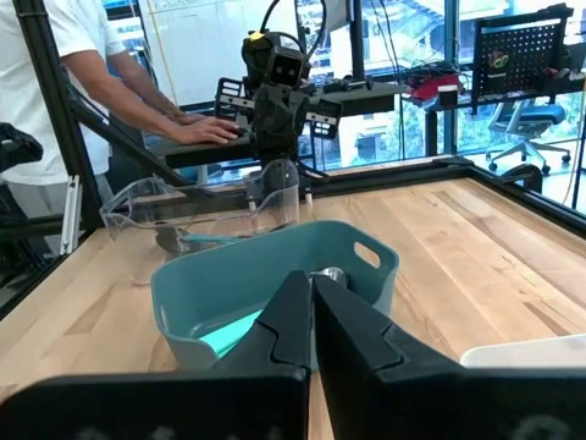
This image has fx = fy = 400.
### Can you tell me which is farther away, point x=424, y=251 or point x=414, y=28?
Point x=414, y=28

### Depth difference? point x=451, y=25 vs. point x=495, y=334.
10.0 ft

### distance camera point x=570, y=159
10.9 ft

